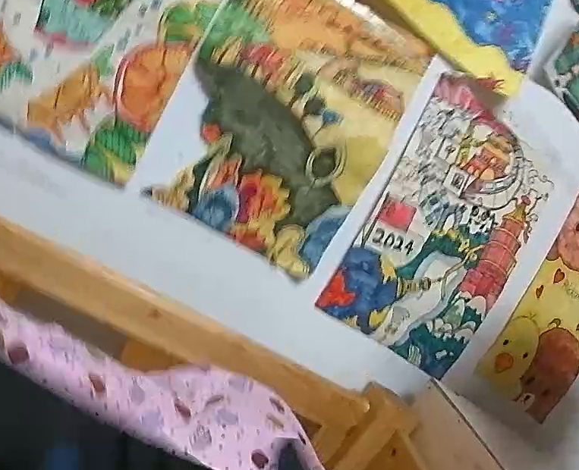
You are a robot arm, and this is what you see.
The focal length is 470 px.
**What distance separates the wooden bed rail at <133, 304> from the camera? Roughly is fine. Write numbers in words.**
Twenty inches

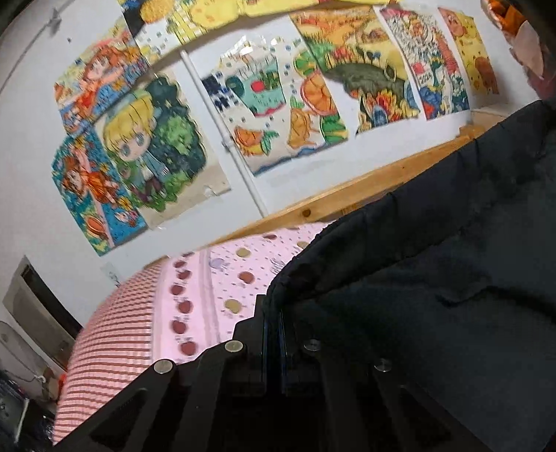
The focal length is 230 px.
**What distance separates point <112, 289> from the camera? Roughly is fine. Write numbers in words.**
Twenty-five inches

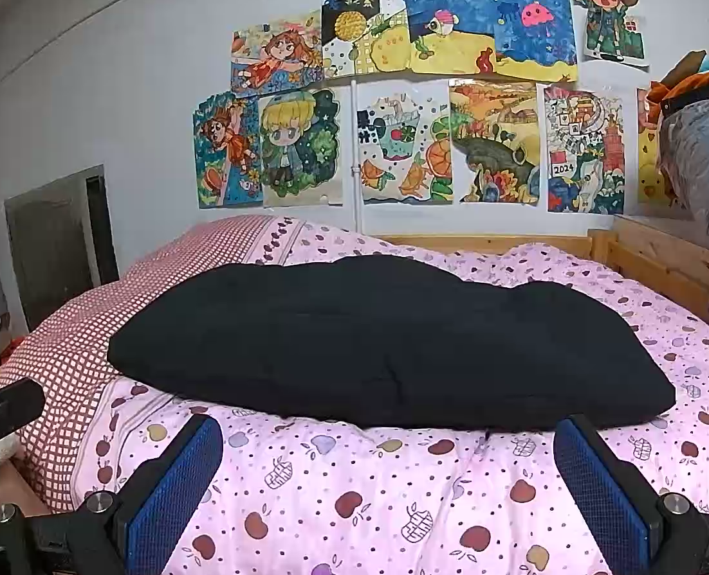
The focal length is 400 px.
**What distance separates point <427, 236> from the camera? Roughly is fine. Write numbers in words.**
Forty-three inches

